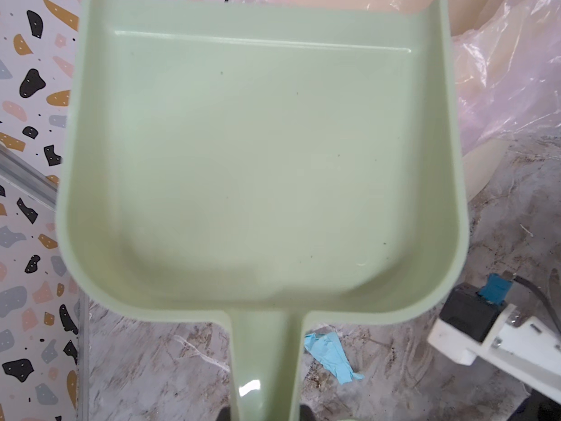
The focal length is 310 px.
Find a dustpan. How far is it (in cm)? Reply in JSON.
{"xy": [256, 154], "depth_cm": 11.3}
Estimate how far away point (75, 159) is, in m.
0.09
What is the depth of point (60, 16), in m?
0.42
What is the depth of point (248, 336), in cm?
8.4
